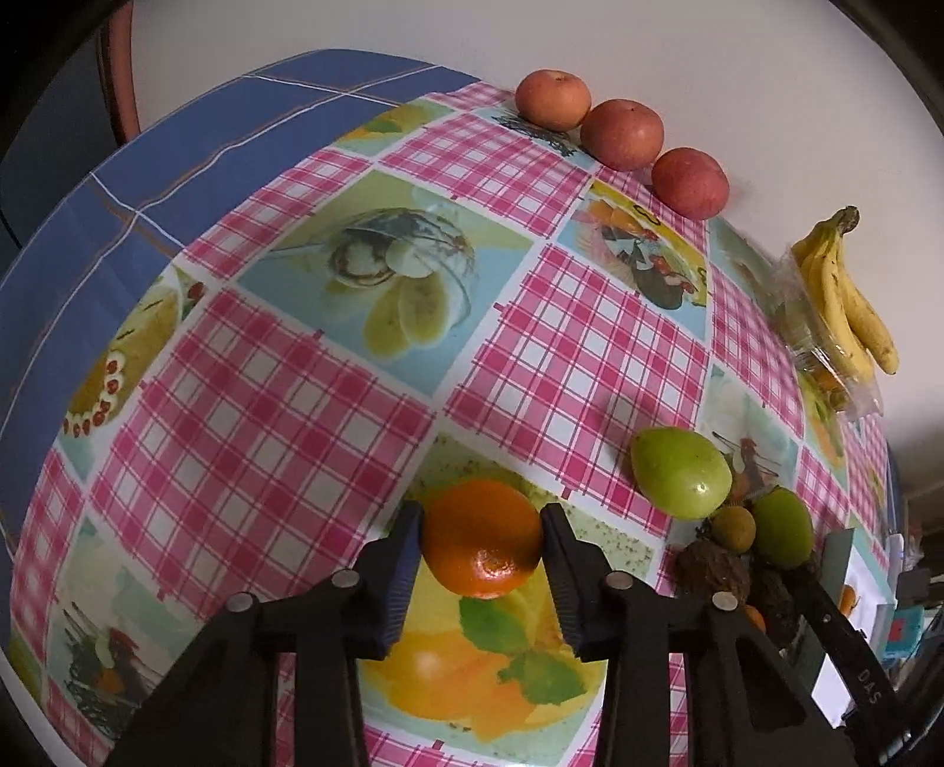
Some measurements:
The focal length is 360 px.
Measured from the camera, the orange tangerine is 0.10 m away.
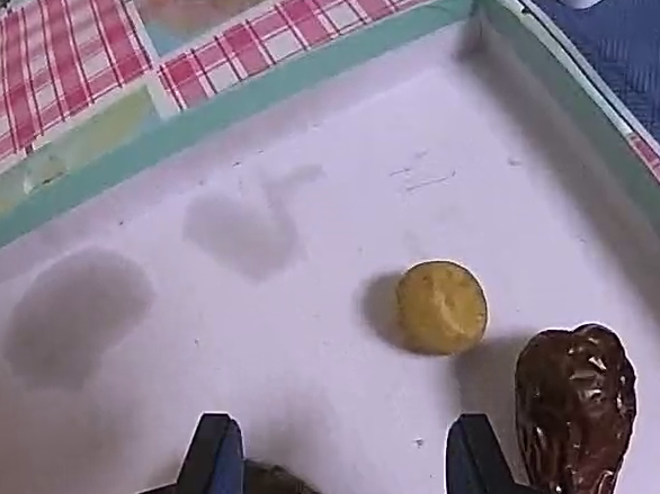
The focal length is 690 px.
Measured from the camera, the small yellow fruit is 0.18 m away.
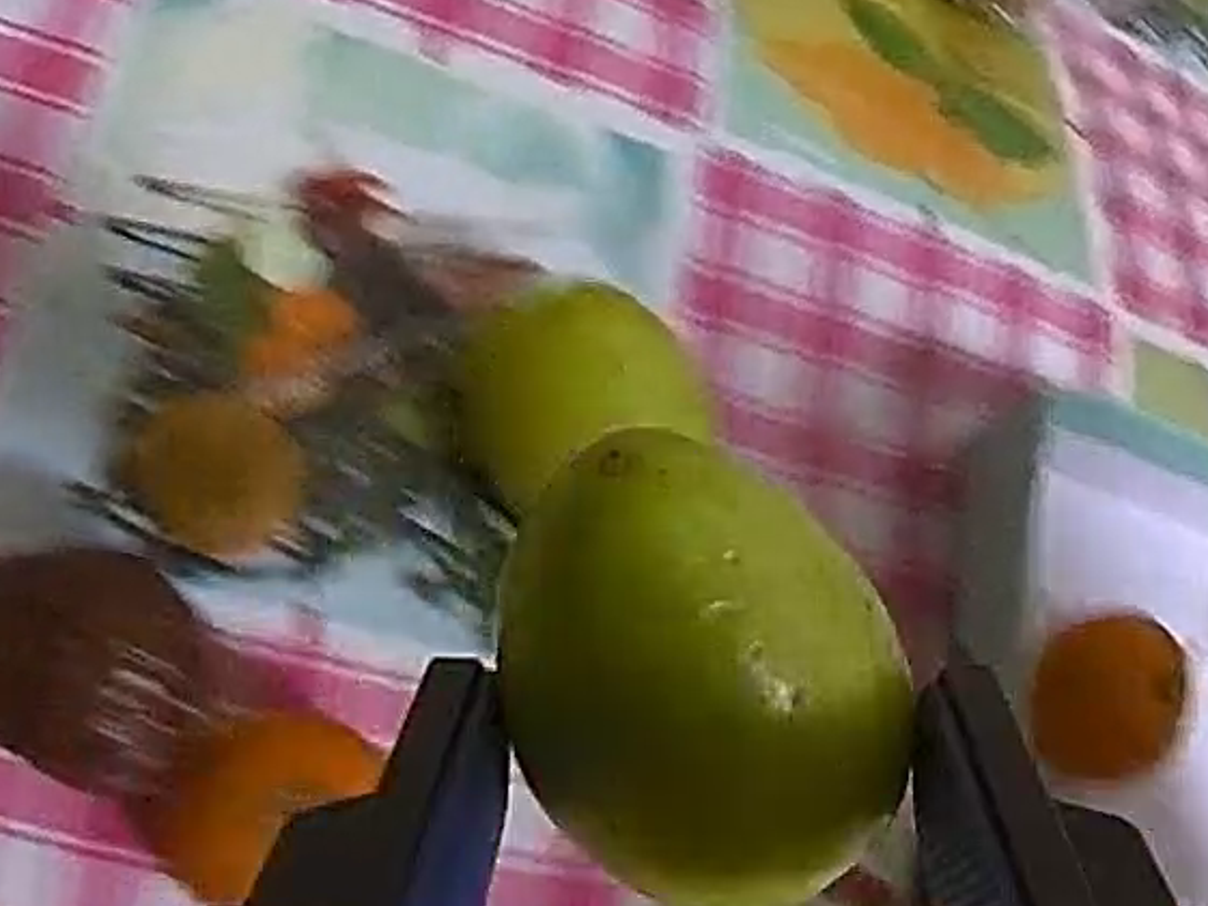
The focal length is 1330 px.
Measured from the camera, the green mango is 0.10 m away.
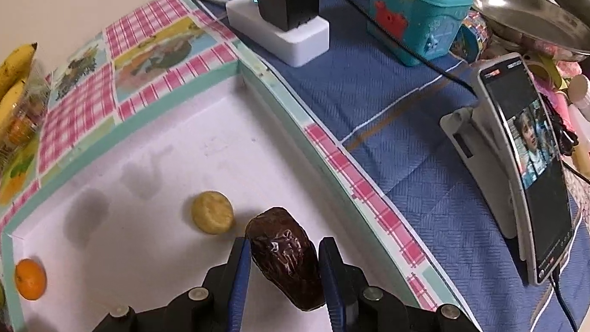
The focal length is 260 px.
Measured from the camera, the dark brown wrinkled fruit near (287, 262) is 0.11 m away.
